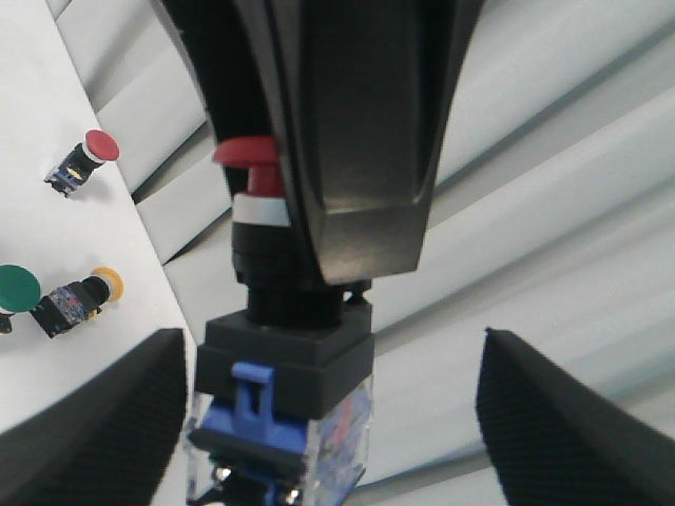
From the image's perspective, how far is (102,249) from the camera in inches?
23.13

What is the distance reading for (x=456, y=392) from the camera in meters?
0.470

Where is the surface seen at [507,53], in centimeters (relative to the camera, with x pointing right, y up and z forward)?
(14.9, 16.1, 45.0)

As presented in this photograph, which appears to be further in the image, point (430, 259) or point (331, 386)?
point (430, 259)

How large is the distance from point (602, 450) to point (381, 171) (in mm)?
55

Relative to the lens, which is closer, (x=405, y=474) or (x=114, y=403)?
(x=114, y=403)

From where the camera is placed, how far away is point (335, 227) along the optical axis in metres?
0.098

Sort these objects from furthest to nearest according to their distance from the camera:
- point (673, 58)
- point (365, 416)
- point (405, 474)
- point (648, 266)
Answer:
point (405, 474) > point (673, 58) > point (648, 266) > point (365, 416)

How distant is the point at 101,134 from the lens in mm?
565

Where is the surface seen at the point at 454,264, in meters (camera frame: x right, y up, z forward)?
(0.112, -0.022, 0.482)

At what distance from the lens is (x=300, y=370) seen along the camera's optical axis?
0.105 meters

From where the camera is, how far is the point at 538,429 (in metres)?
0.089

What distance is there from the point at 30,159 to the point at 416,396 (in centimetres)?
47.7

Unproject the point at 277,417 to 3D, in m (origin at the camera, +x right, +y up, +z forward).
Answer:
(-0.012, -0.037, 0.107)

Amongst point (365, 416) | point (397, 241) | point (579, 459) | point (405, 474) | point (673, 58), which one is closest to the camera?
point (579, 459)

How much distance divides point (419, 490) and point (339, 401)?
45.6cm

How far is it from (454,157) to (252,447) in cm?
41.8

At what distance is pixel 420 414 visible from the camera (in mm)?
489

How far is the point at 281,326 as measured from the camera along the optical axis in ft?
0.380

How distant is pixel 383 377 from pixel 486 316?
11.8 cm

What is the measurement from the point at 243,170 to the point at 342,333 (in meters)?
0.047

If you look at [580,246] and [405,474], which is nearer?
[580,246]

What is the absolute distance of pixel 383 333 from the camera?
0.539 m
